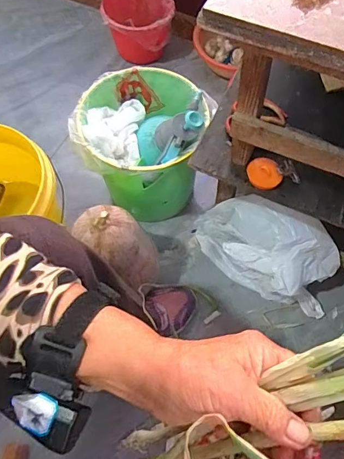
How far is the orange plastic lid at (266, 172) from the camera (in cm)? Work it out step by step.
Endpoints: (246, 174), (282, 174)
Physical size ≈ 5.7 cm
Size in the image = 282 − 246 = 36 px
Focal length ≈ 410 px
Depth = focal length × physical size / size in the image = 410 × 5.7 / 36 = 64.9 cm
